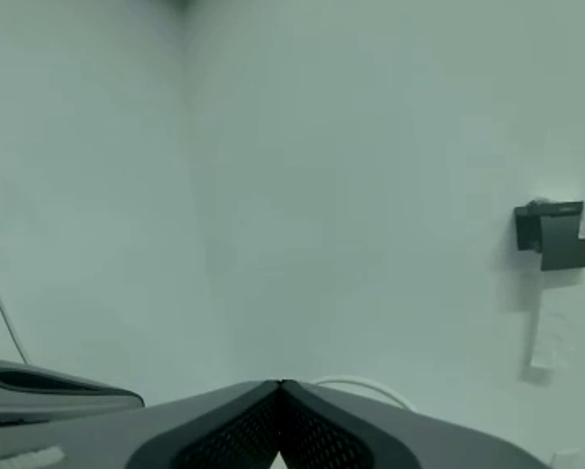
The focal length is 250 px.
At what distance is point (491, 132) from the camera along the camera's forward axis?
0.49m

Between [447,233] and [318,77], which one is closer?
[447,233]

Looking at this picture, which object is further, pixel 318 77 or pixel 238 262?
pixel 238 262

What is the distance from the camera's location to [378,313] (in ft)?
2.12

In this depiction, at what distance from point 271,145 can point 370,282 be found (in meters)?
0.54

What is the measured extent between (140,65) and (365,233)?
1.11m

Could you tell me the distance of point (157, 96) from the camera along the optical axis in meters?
0.91

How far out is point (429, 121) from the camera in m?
0.56

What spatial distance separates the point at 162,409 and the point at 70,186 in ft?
2.85

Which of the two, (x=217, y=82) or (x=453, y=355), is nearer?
(x=453, y=355)

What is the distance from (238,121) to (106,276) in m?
0.70

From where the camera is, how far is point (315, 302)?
29.51 inches

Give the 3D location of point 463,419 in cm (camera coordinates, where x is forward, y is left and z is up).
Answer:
(50.6, -49.8, -50.8)

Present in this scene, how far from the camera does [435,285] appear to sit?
570mm

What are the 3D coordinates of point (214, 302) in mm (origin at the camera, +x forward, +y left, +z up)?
(1003, 338, -287)

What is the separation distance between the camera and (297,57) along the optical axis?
2.428 feet

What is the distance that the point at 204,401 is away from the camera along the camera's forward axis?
73 mm

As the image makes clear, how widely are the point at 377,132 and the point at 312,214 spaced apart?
29.3 cm

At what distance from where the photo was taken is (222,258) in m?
0.95

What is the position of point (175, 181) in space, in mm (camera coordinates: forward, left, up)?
(941, 470, 222)

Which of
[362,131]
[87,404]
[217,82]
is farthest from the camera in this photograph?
[217,82]

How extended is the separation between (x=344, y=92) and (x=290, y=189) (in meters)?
0.33

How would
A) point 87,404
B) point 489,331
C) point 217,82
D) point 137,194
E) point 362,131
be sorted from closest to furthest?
point 87,404 < point 489,331 < point 362,131 < point 137,194 < point 217,82
